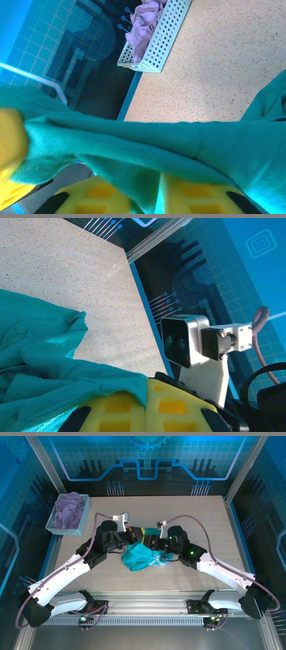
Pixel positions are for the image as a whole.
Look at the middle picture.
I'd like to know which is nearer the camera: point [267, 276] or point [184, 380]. Point [184, 380] is nearer.
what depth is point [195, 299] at 27.9 inches or so.
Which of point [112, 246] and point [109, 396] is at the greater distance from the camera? point [112, 246]
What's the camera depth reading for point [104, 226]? Estimated at 25.7 inches.
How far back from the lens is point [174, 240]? That's 29.6 inches.
